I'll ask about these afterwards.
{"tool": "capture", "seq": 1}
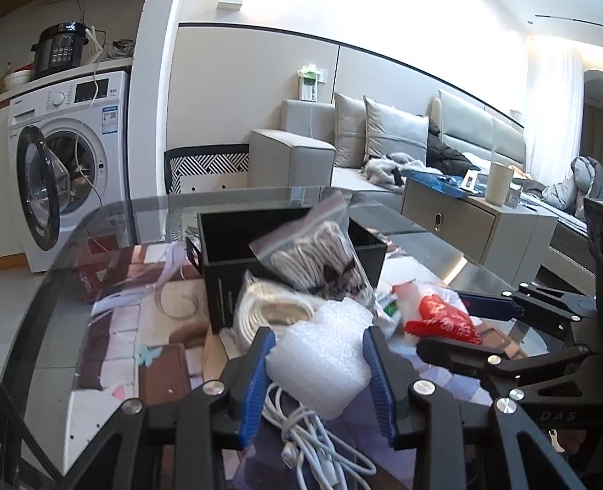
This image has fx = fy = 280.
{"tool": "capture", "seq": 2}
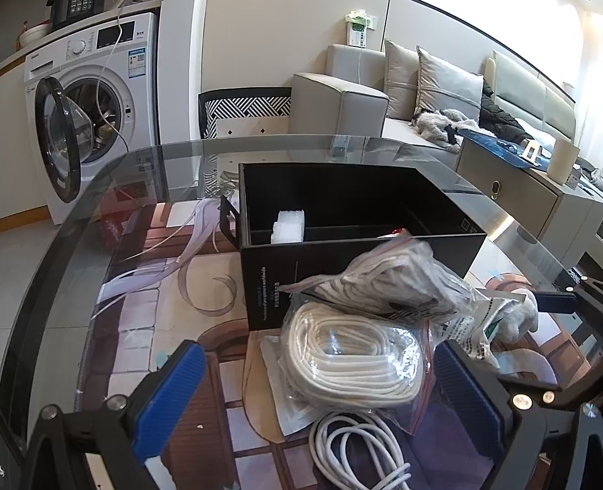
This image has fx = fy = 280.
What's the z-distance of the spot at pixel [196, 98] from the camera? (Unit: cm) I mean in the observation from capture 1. 142.2cm
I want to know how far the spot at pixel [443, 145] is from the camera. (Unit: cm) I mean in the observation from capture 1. 170.8cm
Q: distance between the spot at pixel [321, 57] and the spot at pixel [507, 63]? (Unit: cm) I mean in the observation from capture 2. 146.4cm
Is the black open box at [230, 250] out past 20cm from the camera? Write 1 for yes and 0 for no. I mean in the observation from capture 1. 1
